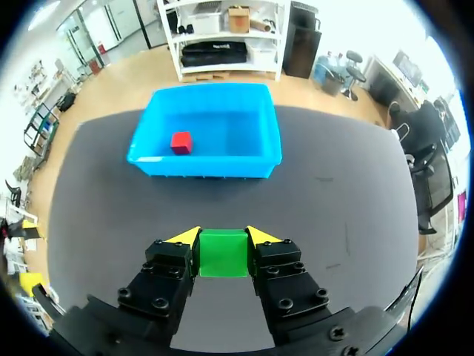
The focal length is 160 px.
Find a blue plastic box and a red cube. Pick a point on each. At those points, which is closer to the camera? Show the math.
Blue plastic box: pixel (204, 165), depth ~ 21.6 cm
Red cube: pixel (181, 142), depth ~ 26.0 cm
Depths: 21.6 < 26.0
Closer: blue plastic box
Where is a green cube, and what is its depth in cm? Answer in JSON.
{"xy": [223, 254], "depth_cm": 9.5}
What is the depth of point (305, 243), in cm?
21.3
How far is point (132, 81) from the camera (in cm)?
168.5
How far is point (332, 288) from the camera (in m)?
0.170
